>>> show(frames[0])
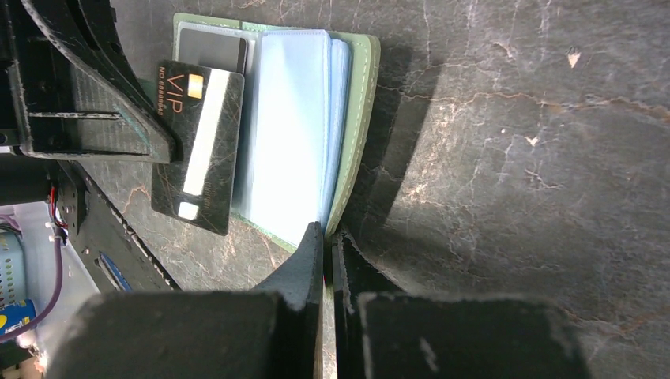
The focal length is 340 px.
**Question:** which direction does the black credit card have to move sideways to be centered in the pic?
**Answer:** Right.

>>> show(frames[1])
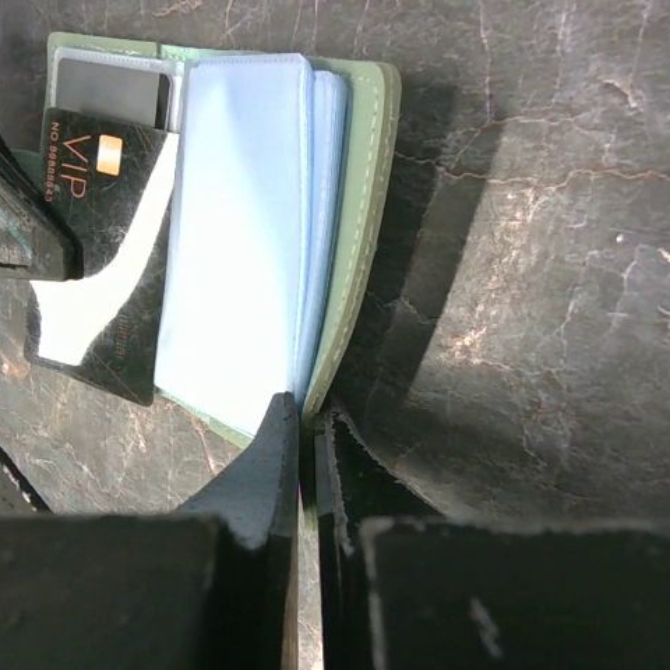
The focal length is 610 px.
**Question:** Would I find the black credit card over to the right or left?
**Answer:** Left.

